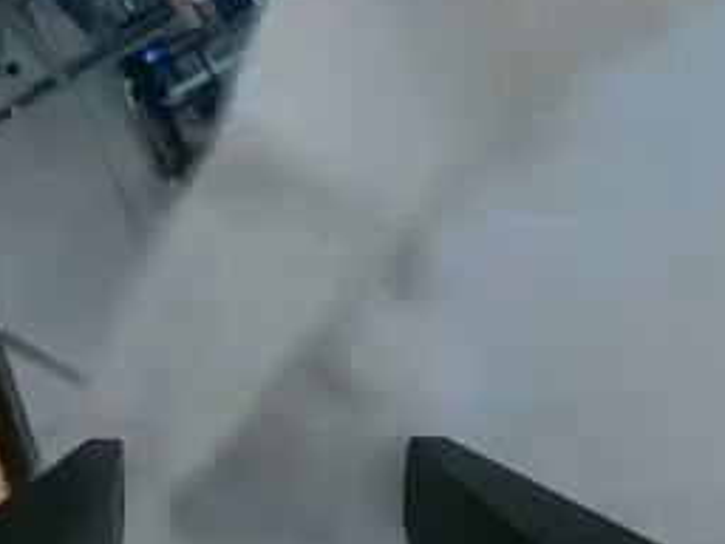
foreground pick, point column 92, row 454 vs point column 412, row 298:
point column 92, row 454
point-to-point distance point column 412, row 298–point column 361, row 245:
10 mm
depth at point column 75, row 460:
91 mm
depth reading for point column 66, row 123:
4612 mm
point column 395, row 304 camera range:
122 mm
